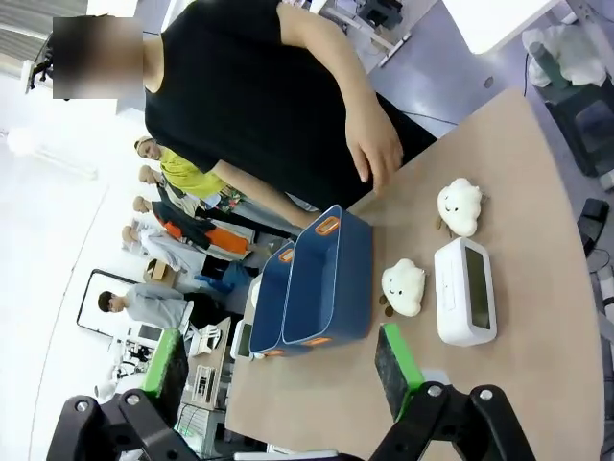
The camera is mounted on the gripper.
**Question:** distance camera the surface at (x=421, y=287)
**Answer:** 21.3 in

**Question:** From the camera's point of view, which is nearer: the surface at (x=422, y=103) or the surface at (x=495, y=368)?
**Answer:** the surface at (x=495, y=368)

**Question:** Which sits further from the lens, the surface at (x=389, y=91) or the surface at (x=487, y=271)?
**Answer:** the surface at (x=389, y=91)

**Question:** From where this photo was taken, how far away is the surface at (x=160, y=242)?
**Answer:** 137.8 in

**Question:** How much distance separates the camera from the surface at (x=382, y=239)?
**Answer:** 27.7 in

